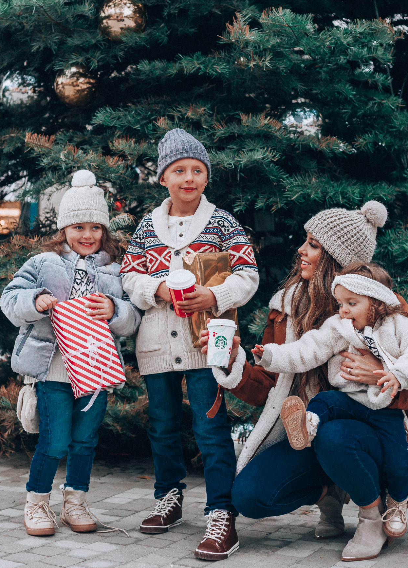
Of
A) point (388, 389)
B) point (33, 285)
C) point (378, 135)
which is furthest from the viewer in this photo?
point (378, 135)

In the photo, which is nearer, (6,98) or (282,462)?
(282,462)

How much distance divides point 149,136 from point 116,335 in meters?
1.44

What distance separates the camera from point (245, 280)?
3170 millimetres

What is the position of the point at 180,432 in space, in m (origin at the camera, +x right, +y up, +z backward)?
(-0.12, -0.76, -3.41)

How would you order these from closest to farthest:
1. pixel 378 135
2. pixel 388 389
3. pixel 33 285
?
1. pixel 388 389
2. pixel 33 285
3. pixel 378 135

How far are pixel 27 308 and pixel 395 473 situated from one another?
1.84 m

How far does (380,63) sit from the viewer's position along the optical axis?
408 cm

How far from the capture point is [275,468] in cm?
304

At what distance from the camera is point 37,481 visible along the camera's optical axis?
131 inches

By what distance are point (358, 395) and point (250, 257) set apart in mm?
839

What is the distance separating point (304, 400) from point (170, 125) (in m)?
1.85

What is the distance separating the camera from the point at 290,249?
4426mm

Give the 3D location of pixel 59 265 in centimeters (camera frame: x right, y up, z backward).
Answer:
(-73, 9, -336)

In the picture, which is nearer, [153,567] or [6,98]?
[153,567]

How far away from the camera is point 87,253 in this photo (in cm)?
347

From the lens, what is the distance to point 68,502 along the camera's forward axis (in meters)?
3.42

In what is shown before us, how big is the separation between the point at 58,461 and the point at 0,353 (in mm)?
1533

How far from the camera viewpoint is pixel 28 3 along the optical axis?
12.7 feet

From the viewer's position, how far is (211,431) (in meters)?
3.17

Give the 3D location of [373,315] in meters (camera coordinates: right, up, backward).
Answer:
(0.76, -0.14, -2.98)

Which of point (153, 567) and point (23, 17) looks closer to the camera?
point (153, 567)

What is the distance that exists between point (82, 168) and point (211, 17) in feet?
4.44
